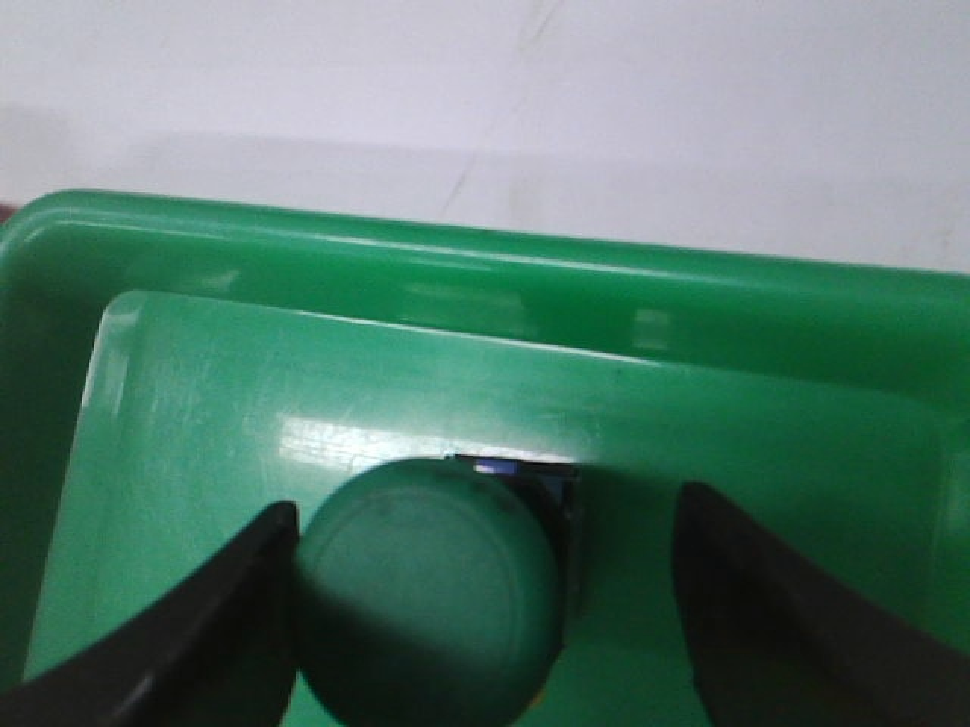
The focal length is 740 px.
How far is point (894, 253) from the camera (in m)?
0.166
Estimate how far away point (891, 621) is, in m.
0.076
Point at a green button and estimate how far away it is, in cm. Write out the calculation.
Pixel: (426, 614)
Endpoints: (296, 593), (558, 593)
Apparent size = 558 - 296 = 262 px
Actual size ~ 3.5 cm
Depth = focal length * actual size / apparent size = 740 * 3.5 / 262 = 9.9 cm
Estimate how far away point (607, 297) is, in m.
0.158
